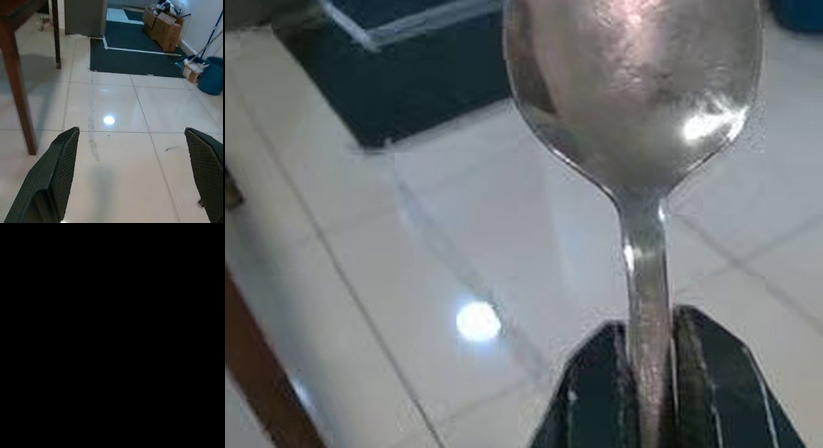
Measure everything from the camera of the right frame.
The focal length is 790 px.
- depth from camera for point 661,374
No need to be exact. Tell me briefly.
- Point 661,374 sits about 4 inches away.
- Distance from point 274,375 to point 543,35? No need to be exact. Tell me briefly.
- Around 24 inches, point to point.
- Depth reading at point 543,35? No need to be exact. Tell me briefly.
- Depth: 5 inches.
